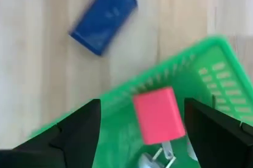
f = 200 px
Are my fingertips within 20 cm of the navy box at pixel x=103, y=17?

yes

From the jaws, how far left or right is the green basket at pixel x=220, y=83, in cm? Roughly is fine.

right 6 cm

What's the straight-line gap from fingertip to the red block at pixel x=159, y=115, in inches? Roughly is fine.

2 in

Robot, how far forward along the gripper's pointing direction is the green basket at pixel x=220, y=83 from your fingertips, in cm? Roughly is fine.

5 cm

